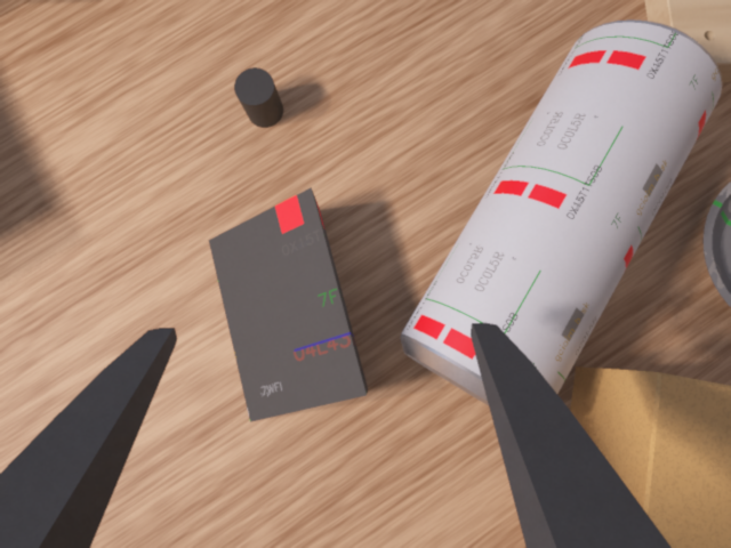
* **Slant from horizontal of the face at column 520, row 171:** 52 deg
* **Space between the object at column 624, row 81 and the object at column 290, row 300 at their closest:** 16 millimeters
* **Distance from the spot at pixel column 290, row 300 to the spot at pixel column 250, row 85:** 85 millimeters
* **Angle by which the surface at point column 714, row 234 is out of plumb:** 48 deg
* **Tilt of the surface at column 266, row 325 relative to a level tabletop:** 32 deg
